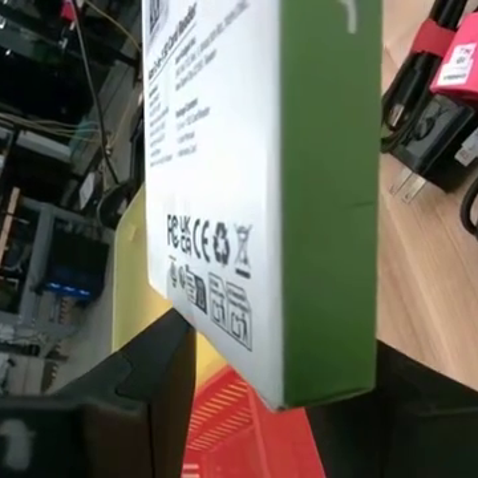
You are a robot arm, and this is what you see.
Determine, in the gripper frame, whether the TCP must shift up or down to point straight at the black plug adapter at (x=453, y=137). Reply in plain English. In the tool frame, the vertical direction toward the black plug adapter at (x=453, y=137) is up.
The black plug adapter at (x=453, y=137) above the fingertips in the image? Yes.
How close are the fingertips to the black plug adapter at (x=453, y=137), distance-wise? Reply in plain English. The distance separating the black plug adapter at (x=453, y=137) from the fingertips is 16.2 centimetres.
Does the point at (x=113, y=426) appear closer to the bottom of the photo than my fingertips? Yes.
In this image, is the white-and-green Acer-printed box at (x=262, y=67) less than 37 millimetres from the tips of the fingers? no
